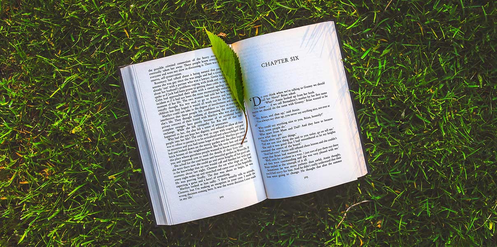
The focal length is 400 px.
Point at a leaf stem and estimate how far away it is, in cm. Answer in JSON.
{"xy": [245, 129], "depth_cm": 46.7}
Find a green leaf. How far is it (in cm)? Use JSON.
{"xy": [229, 68], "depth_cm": 45.5}
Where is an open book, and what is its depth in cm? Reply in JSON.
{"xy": [217, 126], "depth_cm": 46.8}
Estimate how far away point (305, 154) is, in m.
0.47
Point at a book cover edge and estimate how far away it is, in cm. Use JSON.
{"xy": [136, 145], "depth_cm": 48.1}
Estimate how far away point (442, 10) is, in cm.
49.4
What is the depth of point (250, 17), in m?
0.50
